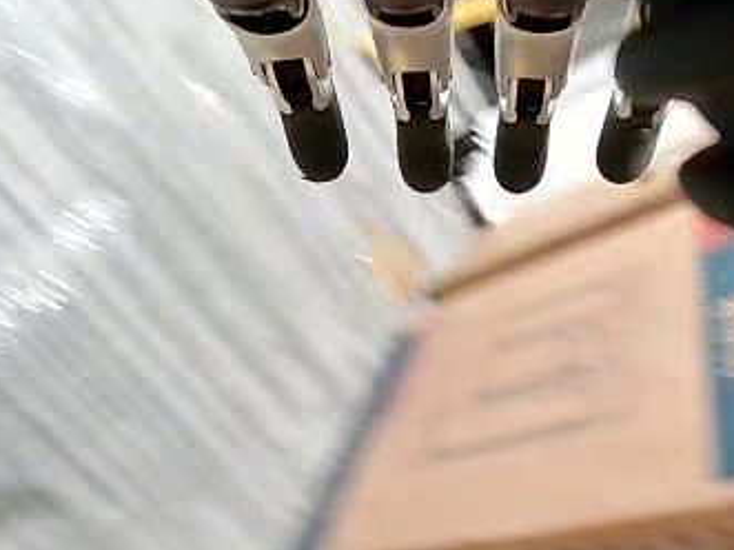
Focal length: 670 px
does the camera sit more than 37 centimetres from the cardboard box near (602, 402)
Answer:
Yes.
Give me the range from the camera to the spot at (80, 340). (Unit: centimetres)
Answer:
71.3 centimetres.
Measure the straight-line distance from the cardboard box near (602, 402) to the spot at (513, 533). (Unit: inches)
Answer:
6.1 inches.
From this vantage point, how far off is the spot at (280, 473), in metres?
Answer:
0.830 metres.
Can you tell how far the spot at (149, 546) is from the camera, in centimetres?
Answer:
67.9 centimetres.
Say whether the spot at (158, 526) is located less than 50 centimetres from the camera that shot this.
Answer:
No.
